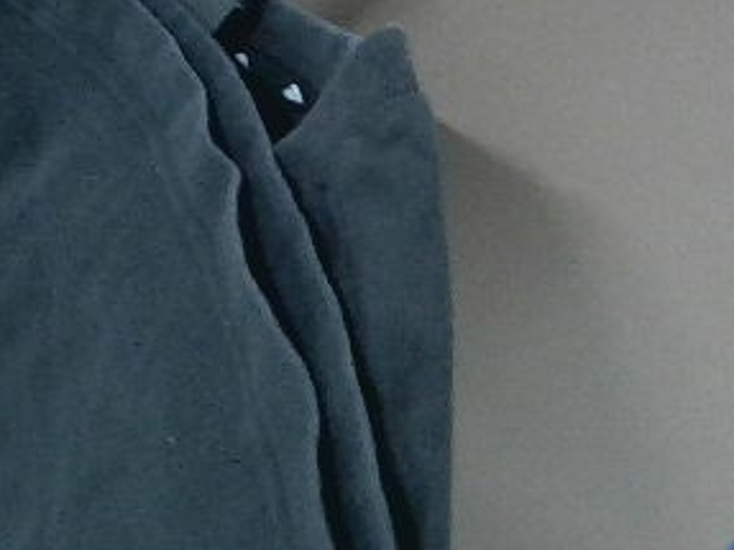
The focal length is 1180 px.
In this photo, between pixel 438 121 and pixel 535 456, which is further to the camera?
pixel 535 456

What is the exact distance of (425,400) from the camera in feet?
0.79

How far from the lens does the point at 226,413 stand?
27.3cm

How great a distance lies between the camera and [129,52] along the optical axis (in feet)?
0.91

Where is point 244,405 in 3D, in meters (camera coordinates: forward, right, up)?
(0.271, -0.028, -0.029)

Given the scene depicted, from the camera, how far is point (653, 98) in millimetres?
288

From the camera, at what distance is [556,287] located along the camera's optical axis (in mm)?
305

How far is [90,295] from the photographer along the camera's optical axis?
28.6 cm

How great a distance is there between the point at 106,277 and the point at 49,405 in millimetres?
39

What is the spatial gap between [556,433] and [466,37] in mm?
105

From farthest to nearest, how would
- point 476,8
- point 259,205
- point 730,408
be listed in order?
point 730,408
point 476,8
point 259,205

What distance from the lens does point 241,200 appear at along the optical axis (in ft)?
0.88

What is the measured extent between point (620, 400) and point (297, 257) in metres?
0.10

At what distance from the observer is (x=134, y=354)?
282mm

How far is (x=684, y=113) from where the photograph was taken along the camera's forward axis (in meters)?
0.29

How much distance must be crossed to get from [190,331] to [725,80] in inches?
5.51

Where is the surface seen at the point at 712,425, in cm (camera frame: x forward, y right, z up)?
(31.0, 8.7, -3.7)

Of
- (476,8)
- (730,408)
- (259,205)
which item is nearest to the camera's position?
(259,205)

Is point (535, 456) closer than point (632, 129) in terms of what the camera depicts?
No

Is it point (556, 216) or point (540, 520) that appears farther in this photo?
point (540, 520)

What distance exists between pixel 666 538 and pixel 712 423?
0.03m

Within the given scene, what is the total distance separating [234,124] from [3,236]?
0.07 meters

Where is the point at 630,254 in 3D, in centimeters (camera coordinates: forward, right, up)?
(30.0, 6.5, 0.5)
